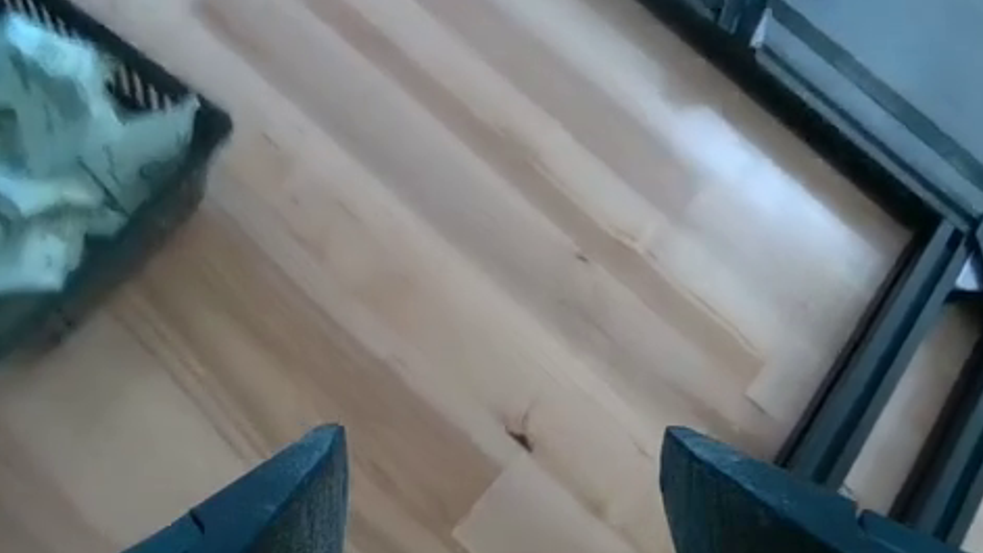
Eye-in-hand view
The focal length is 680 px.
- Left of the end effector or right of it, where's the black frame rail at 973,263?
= right
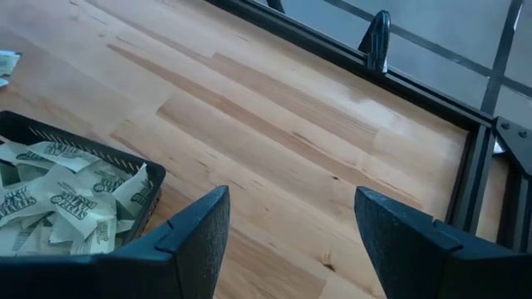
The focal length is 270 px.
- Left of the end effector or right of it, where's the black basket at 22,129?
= left
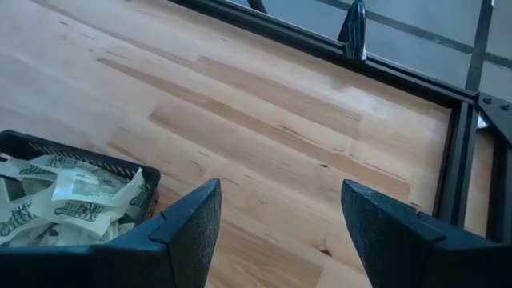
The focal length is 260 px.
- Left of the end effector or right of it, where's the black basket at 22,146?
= left
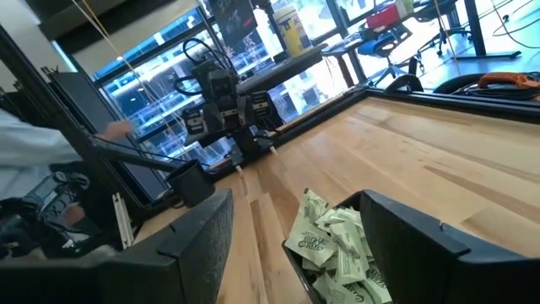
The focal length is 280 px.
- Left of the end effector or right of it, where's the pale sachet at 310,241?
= right
